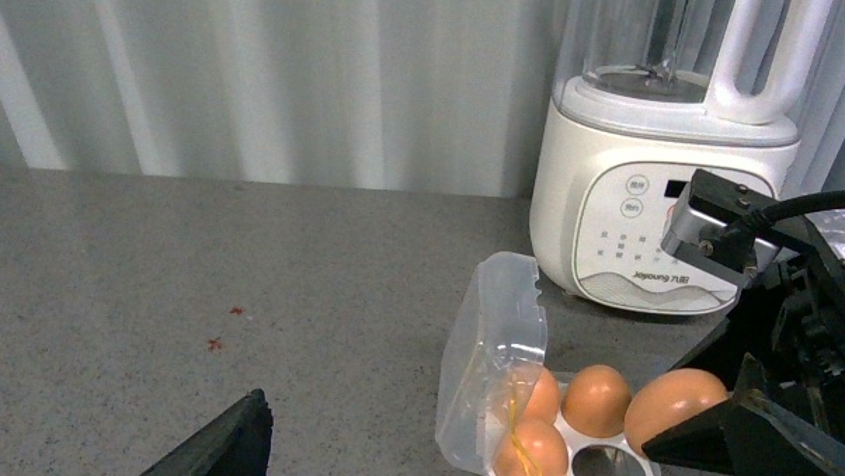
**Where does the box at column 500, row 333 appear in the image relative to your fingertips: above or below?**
above

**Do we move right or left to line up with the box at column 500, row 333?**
right

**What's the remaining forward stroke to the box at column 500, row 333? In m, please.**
0.120m

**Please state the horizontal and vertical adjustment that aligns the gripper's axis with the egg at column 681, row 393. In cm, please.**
right by 10.5cm and down by 10.9cm

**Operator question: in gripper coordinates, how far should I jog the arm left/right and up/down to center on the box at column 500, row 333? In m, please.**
right by 0.013m and down by 0.064m

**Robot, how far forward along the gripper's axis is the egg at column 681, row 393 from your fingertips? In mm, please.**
134mm

